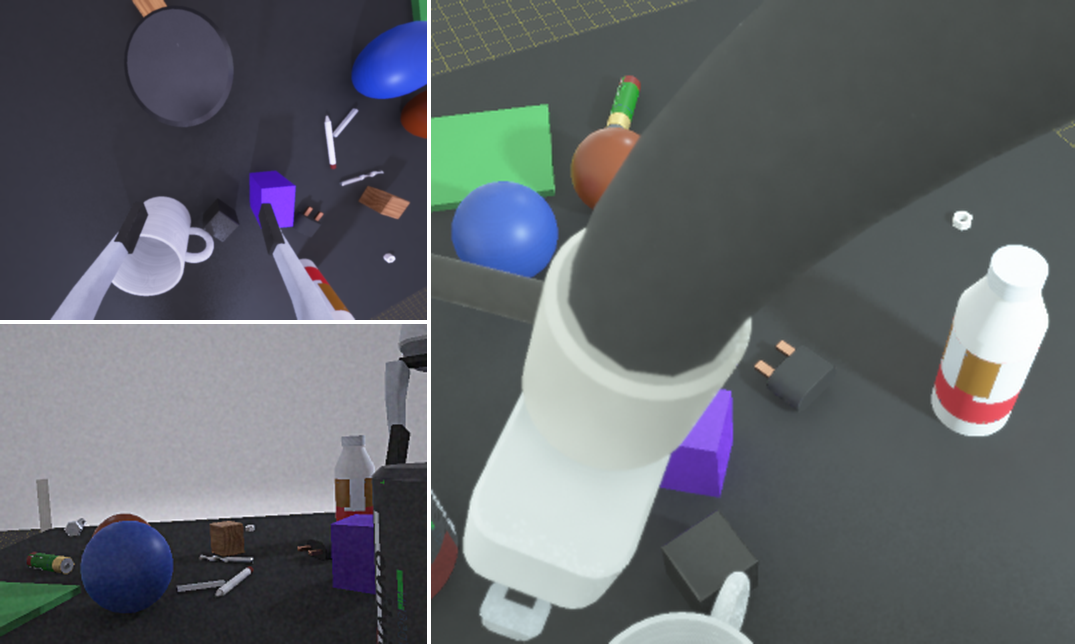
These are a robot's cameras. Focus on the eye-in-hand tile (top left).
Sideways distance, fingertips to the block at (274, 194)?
8.4 cm to the right
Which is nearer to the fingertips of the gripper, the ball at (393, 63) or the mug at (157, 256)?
The mug
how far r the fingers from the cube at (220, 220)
8.4 cm
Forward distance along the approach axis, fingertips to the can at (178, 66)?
2.7 cm
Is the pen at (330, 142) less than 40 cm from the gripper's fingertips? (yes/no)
Yes
